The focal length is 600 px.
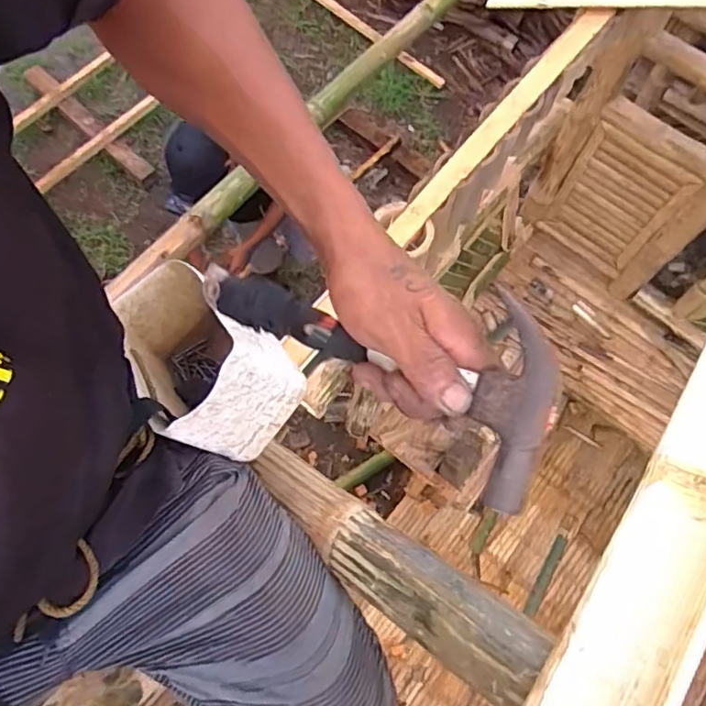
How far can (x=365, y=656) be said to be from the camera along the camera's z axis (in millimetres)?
525

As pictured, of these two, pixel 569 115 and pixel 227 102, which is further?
pixel 569 115

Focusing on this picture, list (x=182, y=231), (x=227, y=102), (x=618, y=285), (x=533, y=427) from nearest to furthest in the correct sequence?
(x=533, y=427), (x=227, y=102), (x=182, y=231), (x=618, y=285)

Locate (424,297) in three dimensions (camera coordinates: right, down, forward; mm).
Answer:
(37, -29, 310)

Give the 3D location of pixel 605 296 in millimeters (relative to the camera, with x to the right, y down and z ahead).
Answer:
(1014, -227, 2403)

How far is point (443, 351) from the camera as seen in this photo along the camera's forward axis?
0.313 m

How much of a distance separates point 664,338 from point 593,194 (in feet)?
2.167

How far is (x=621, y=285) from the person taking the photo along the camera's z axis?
231.1 cm

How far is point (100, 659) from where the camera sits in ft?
1.536

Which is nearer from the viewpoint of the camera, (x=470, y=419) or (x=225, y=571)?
(x=470, y=419)

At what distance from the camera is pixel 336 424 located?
114.96 inches

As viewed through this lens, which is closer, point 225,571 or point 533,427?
point 533,427

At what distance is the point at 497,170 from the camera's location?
110.9 cm

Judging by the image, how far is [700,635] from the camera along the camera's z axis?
1.181ft

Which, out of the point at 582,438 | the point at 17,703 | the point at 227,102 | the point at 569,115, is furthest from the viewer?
the point at 582,438

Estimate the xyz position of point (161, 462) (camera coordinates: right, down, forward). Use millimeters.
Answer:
(-160, 92, 501)

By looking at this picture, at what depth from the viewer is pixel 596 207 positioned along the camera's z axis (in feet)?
7.049

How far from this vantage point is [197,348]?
26.82 inches

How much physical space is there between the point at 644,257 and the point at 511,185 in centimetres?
56.9

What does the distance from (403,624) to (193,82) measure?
0.424 m

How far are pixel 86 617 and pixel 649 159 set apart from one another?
6.428 ft

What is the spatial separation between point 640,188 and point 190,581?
1966mm

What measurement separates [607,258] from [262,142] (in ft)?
7.218
